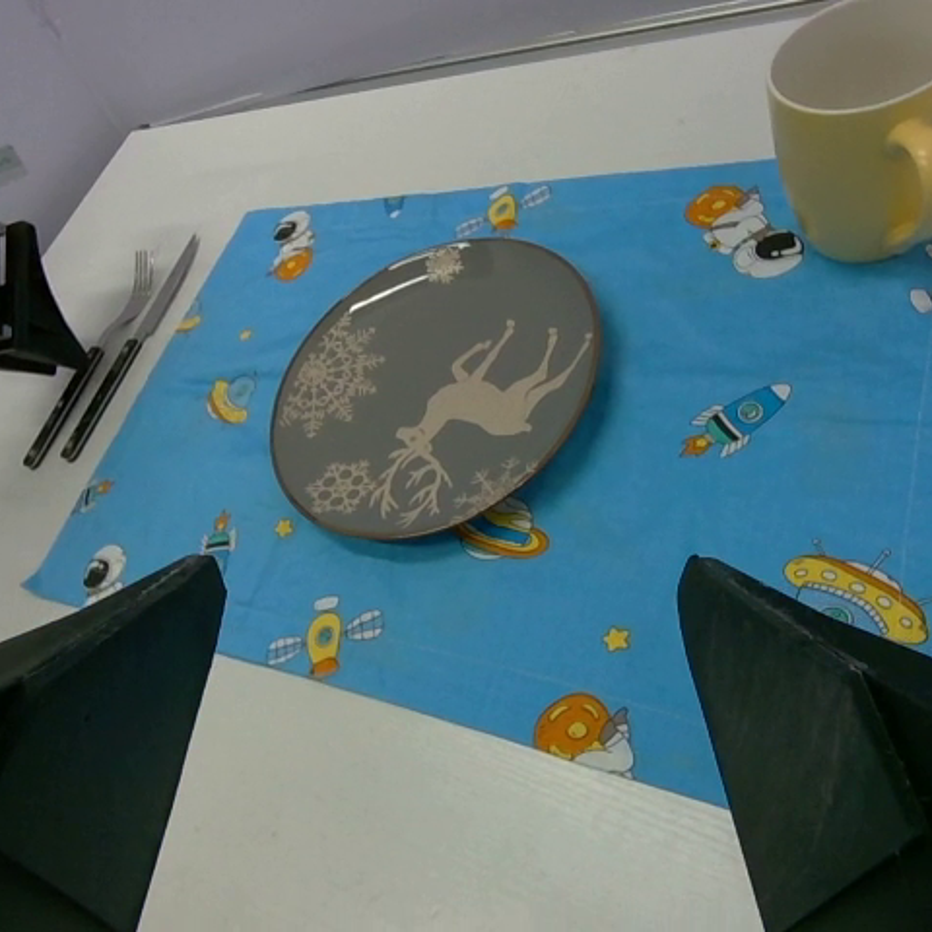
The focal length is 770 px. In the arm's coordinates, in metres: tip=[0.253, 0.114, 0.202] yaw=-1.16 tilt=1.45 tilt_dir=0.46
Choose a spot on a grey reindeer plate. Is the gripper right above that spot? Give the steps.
Grey reindeer plate: pixel (441, 383)
Spot straight below the gripper: (661, 772)
Offset right in the image ≈ -0.095 m
Offset up in the image ≈ 0.227 m
Image right, in the arm's axes = (cos(yaw), sin(yaw)) = (cos(-1.16), sin(-1.16)) = (0.399, -0.917)
Image up, in the arm's axes = (-sin(yaw), cos(yaw)) = (0.917, 0.399)
Move = offset right × image right + offset up × image up = -0.095 × (0.399, -0.917) + 0.227 × (0.917, 0.399) = (0.170, 0.178) m
New position = tip + move = (0.253, 0.114) + (0.170, 0.178) = (0.423, 0.292) m
Distance to move = √(0.170² + 0.178²) = 0.246 m
Lined up (within 0.02 m)? 0.246 ≥ 0.02, so no
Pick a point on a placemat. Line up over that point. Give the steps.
Placemat: pixel (795, 418)
Spot straight below the gripper: (661, 772)
Offset right in the image ≈ 0.085 m
Offset up in the image ≈ 0.151 m
Image right, in the arm's axes = (cos(yaw), sin(yaw)) = (cos(-1.16), sin(-1.16)) = (0.399, -0.917)
Image up, in the arm's axes = (-sin(yaw), cos(yaw)) = (0.917, 0.399)
Move = offset right × image right + offset up × image up = 0.085 × (0.399, -0.917) + 0.151 × (0.917, 0.399) = (0.172, -0.018) m
New position = tip + move = (0.253, 0.114) + (0.172, -0.018) = (0.425, 0.096) m
Distance to move = √(0.172² + (-0.018)²) = 0.173 m
Already lined up (within 0.02 m)? 0.173 ≥ 0.02, so no
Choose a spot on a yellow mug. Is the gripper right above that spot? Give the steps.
Yellow mug: pixel (868, 86)
Spot straight below the gripper: (661, 772)
Offset right in the image ≈ 0.152 m
Offset up in the image ≈ 0.275 m
Image right, in the arm's axes = (cos(yaw), sin(yaw)) = (cos(-1.16), sin(-1.16)) = (0.399, -0.917)
Image up, in the arm's axes = (-sin(yaw), cos(yaw)) = (0.917, 0.399)
Move = offset right × image right + offset up × image up = 0.152 × (0.399, -0.917) + 0.275 × (0.917, 0.399) = (0.313, -0.030) m
New position = tip + move = (0.253, 0.114) + (0.313, -0.030) = (0.566, 0.084) m
Distance to move = √(0.313² + (-0.030)²) = 0.314 m
Lined up (within 0.02 m)? 0.314 ≥ 0.02, so no
